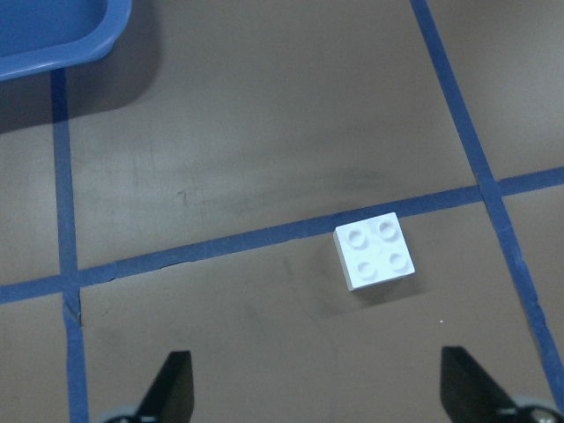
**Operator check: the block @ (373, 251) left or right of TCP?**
right

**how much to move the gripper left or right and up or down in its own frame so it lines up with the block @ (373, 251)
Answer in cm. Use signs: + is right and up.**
(3.2, 3.4)

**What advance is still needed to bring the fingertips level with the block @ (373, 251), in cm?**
4.8

